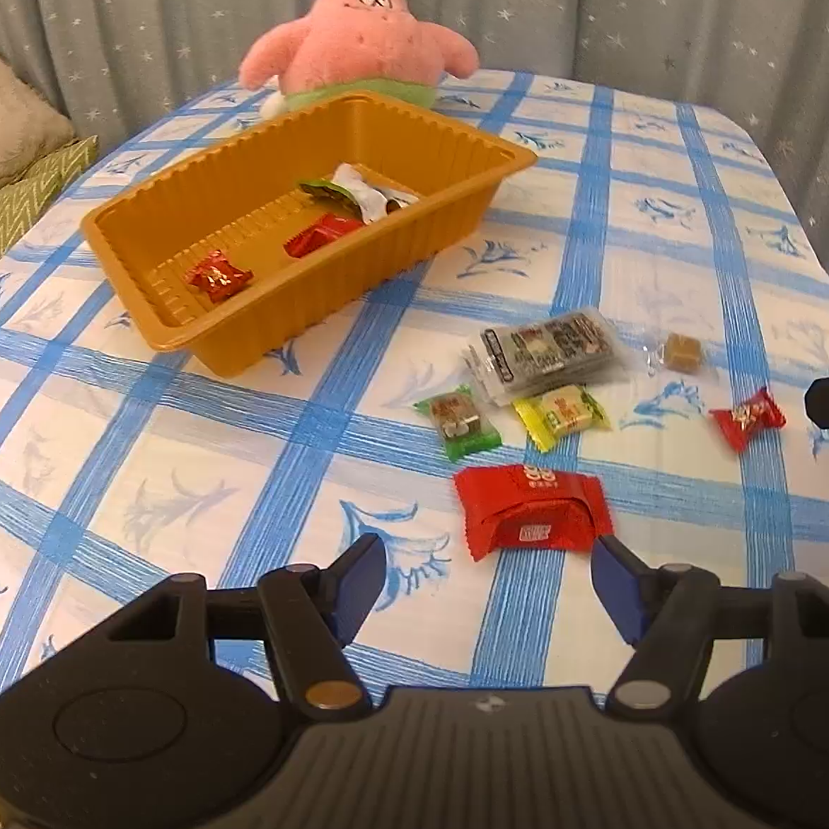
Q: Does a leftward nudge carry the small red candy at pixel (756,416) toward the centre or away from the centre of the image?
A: toward the centre
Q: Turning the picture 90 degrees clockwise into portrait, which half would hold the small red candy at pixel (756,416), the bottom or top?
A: bottom
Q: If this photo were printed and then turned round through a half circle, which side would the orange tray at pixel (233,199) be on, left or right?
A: right
